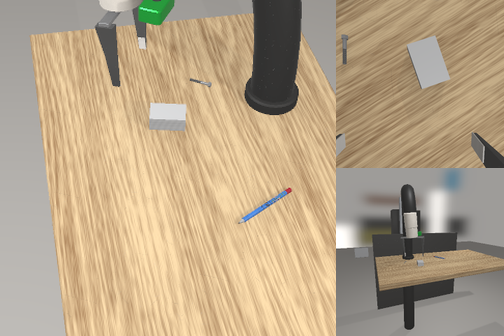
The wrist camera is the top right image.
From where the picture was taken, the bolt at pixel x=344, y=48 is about one hundred seventy-nine millimetres away.
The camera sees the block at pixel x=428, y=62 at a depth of one hundred sixty-six millimetres.
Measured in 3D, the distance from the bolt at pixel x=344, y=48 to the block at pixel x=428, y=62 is one hundred twelve millimetres.
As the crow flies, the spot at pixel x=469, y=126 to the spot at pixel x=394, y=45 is one hundred fifty-six millimetres.
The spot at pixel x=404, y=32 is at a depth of one hundred ninety millimetres.
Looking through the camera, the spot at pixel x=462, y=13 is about one hundred ninety-four millimetres away.
